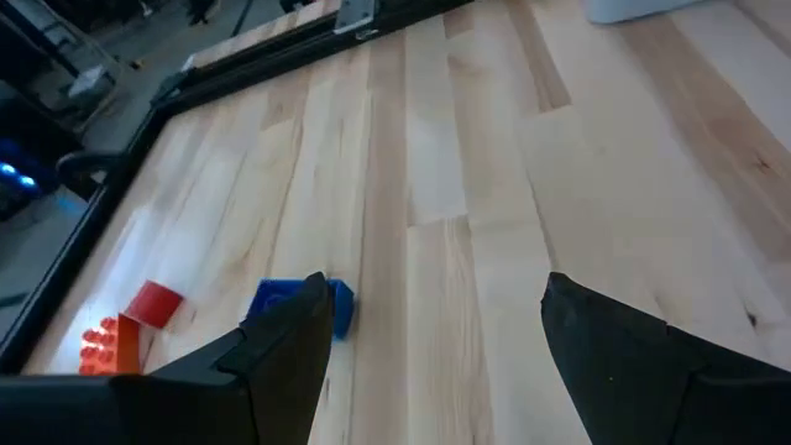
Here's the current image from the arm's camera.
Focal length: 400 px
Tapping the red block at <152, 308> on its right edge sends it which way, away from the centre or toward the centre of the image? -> away from the centre
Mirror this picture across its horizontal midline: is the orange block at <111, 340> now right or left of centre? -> left
